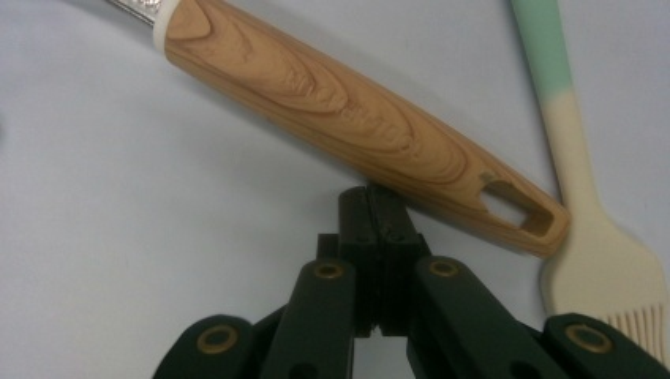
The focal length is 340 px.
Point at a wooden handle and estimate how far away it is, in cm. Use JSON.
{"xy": [289, 82], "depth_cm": 10.5}
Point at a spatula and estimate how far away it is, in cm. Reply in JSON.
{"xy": [604, 280], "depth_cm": 12.4}
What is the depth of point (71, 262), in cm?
13.5
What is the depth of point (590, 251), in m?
0.123
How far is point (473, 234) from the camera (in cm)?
13.0
